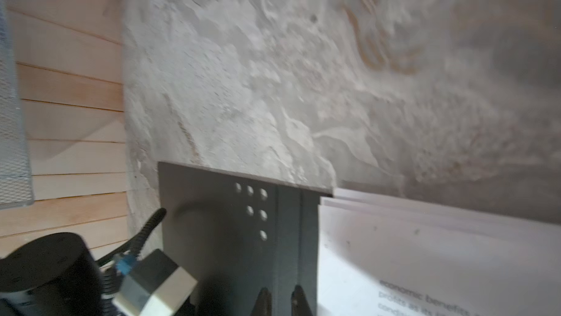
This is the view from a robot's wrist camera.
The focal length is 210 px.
- offset fingertips→the paper at <432, 298>, gripper frame, all three axes
- 6.5 centimeters right, 0.9 centimeters up and 0.6 centimeters back
